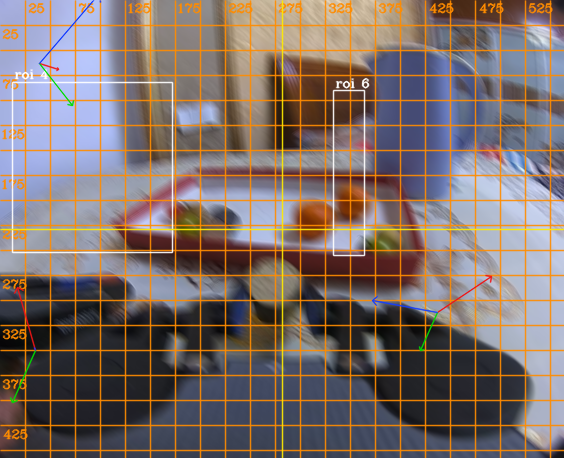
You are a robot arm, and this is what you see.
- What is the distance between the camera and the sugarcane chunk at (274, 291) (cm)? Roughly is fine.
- It's roughly 13 centimetres from the lens.
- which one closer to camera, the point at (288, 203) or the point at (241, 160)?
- It looks like the point at (288, 203) is nearer.
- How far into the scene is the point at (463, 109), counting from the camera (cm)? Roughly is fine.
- 254 centimetres or so.
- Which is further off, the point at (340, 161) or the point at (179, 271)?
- Looks like the point at (340, 161).
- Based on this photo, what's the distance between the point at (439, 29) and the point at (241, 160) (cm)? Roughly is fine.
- Estimated: 374 centimetres.
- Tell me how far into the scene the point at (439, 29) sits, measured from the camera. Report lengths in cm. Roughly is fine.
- The camera is 227 centimetres from the point at (439, 29).
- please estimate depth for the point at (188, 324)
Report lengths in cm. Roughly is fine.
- Depth: 8 centimetres.
